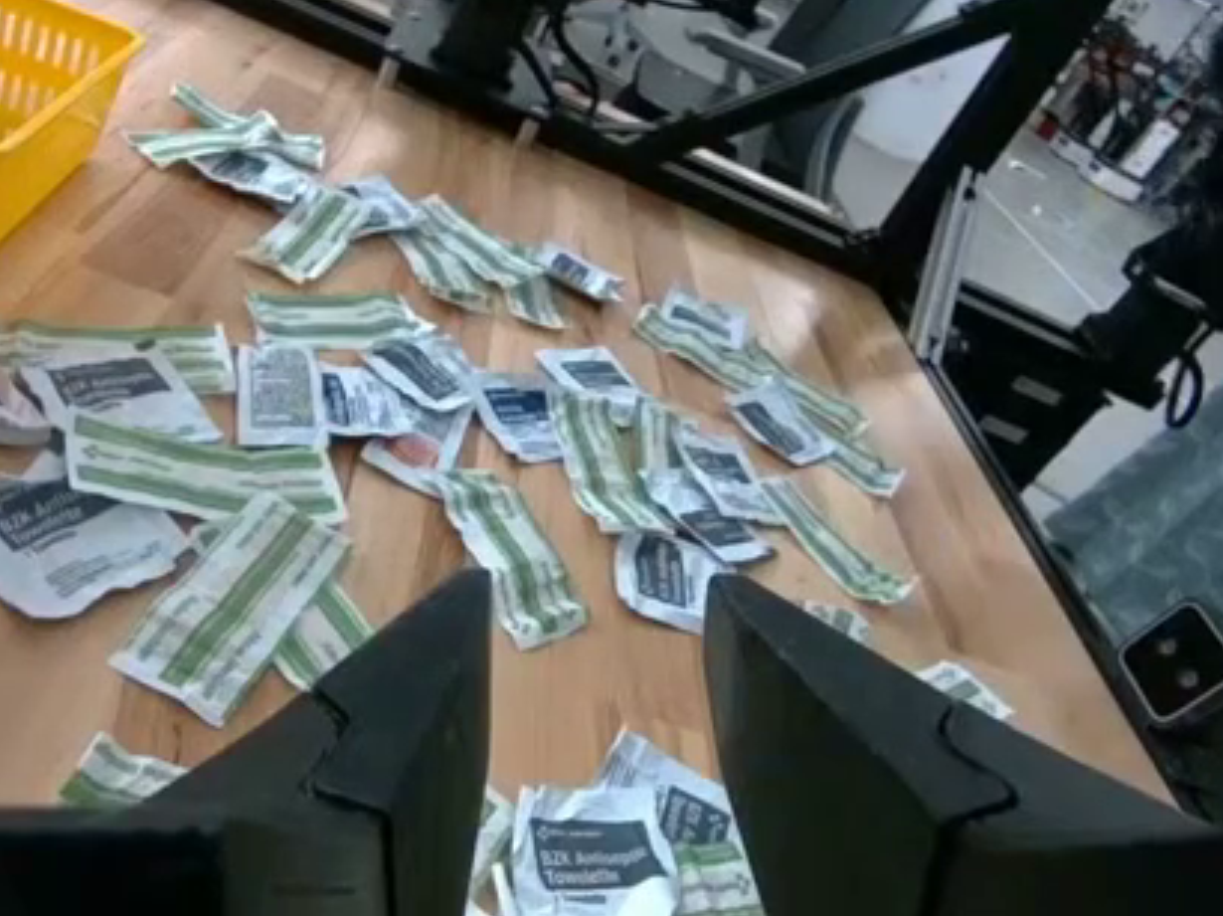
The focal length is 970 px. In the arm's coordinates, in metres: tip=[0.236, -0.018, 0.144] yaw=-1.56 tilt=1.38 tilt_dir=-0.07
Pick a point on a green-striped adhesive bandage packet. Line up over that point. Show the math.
Green-striped adhesive bandage packet: at (216, 625)
Going straight down, the gripper lands: below the picture
Gap right in the picture ≈ -0.047 m
Gap up in the picture ≈ 0.127 m
Picture right, in the arm's axes = (cos(yaw), sin(yaw)) = (cos(-1.56), sin(-1.56)) = (0.011, -1.000)
Picture up, in the arm's axes = (-sin(yaw), cos(yaw)) = (1.000, 0.011)
Move = gap right × picture right + gap up × picture up = -0.047 × (0.011, -1.000) + 0.127 × (1.000, 0.011) = (0.126, 0.048) m
New position = tip + move = (0.236, -0.018) + (0.126, 0.048) = (0.362, 0.030) m
Length of the move = √(0.126² + 0.048²) = 0.135 m
Lined up before the move (within 0.02 m)? 0.135 ≥ 0.02, so no
